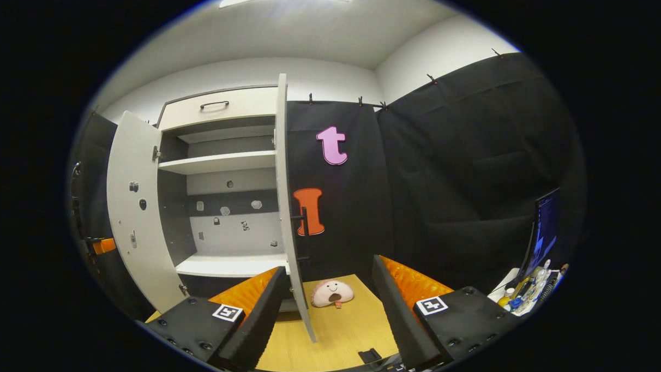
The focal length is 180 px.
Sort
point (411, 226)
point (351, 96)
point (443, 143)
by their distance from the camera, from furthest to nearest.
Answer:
point (351, 96) → point (411, 226) → point (443, 143)

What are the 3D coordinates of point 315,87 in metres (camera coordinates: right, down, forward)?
(-0.160, -1.267, 1.694)

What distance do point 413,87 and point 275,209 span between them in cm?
188.8

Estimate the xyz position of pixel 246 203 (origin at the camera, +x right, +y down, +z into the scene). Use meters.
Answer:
(-0.414, 0.094, 0.795)

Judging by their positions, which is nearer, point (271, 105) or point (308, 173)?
point (271, 105)

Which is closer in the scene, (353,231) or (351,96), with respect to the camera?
(353,231)

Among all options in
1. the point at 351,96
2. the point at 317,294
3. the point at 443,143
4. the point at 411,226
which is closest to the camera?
the point at 317,294

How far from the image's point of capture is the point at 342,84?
6.005 feet

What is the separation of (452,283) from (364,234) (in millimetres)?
729

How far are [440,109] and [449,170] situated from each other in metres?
0.445

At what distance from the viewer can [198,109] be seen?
1.532 feet

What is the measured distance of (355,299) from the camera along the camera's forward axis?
0.743 metres

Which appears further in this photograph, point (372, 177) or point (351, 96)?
point (351, 96)

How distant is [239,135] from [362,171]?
79.2 centimetres

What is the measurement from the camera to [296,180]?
41.55 inches

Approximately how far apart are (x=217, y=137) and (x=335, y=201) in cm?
80.2

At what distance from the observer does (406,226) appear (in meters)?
1.058

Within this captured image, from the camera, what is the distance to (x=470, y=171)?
712 mm

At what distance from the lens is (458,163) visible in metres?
0.773

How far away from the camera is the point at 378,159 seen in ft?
3.845

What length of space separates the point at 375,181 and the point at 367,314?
91.1 cm

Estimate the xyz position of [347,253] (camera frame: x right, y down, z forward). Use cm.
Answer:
(11.6, 50.6, 107.3)

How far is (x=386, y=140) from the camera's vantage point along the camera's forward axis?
1.203 metres
